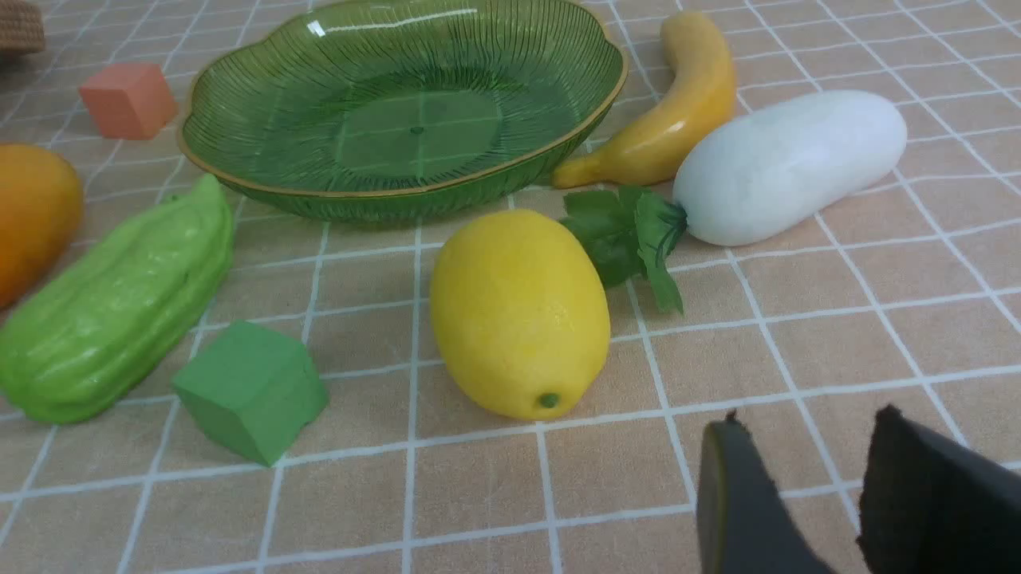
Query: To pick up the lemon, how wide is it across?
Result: Roughly 6.2 centimeters
